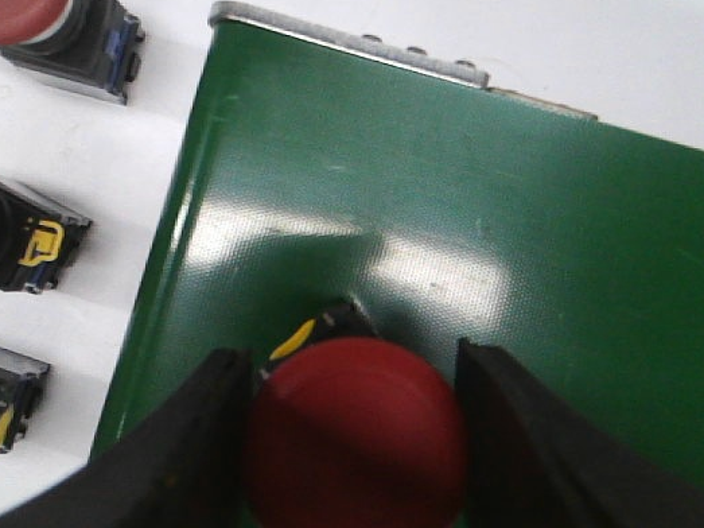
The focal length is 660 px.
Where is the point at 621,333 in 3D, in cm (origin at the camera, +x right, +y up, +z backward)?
(7.4, -1.9, -18.4)

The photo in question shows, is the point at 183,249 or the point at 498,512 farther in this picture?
the point at 183,249

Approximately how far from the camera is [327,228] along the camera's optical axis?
0.596ft

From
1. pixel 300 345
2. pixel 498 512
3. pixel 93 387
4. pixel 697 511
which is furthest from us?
pixel 93 387

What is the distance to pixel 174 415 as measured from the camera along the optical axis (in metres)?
0.095

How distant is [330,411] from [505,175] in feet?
0.324

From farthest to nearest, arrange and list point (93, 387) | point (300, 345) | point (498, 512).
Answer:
1. point (93, 387)
2. point (300, 345)
3. point (498, 512)

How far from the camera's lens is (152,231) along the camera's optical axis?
24.8cm

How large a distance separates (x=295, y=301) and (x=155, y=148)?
0.104m

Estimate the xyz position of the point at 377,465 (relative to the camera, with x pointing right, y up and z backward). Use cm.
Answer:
(0.4, -3.3, -11.0)

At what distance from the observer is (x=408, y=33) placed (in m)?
0.252

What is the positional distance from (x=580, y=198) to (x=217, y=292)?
4.07 inches

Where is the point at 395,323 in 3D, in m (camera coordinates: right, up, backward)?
(0.012, -0.016, -0.182)

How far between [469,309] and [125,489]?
0.404ft

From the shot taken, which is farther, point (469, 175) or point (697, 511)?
point (469, 175)

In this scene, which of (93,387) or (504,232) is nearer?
(504,232)

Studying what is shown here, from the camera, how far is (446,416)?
113 mm

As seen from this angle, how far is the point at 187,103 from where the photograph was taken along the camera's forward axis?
0.249 m

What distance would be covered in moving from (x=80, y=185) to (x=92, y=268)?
32 millimetres

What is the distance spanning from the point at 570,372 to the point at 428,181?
6.5 centimetres

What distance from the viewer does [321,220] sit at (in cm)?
18.2

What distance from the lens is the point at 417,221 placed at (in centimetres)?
18.2

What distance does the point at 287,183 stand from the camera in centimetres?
18.1
